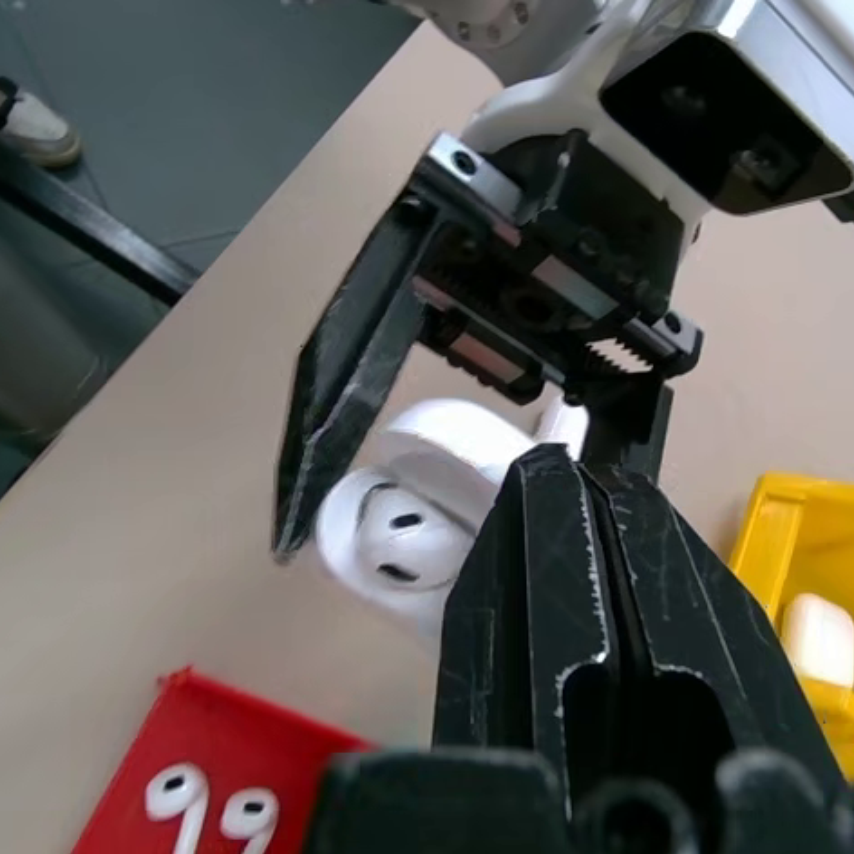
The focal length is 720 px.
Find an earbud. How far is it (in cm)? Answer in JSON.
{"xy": [178, 791], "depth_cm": 23.6}
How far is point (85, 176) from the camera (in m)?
1.011
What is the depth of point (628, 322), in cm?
15.2
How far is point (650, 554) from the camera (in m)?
0.071
